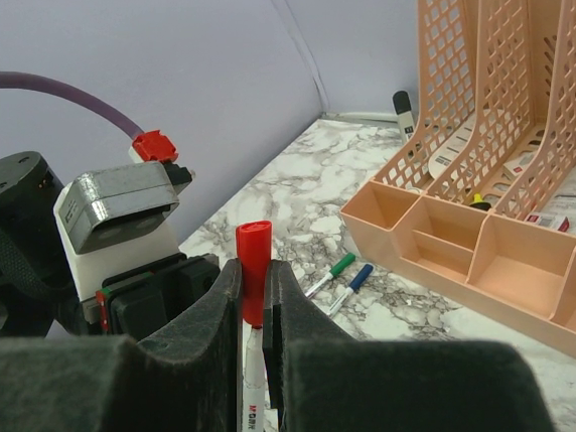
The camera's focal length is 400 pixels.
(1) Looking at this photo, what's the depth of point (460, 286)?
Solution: 41.5 cm.
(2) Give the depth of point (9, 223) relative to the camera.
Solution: 20.8 cm.
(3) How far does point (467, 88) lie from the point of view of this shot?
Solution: 59.5 cm.
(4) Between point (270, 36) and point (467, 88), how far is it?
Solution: 41.3 cm.
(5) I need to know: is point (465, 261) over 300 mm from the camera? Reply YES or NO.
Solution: YES.
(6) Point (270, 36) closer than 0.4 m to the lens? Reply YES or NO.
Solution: NO.
